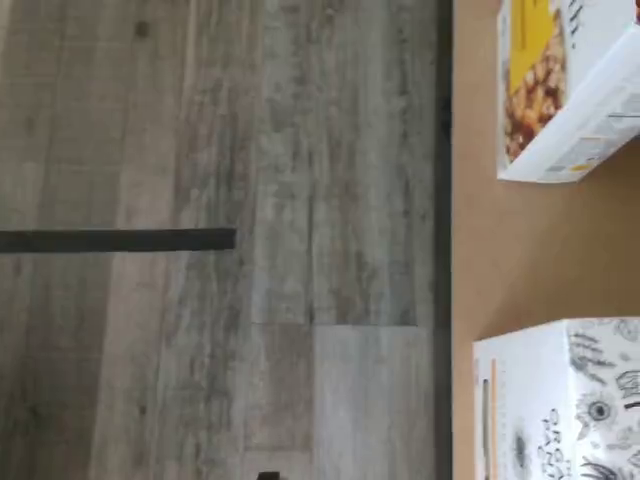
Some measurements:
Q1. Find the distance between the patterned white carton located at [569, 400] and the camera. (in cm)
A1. 23.6

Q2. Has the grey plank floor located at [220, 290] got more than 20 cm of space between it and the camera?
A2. Yes

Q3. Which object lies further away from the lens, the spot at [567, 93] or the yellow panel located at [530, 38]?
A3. yellow panel located at [530, 38]

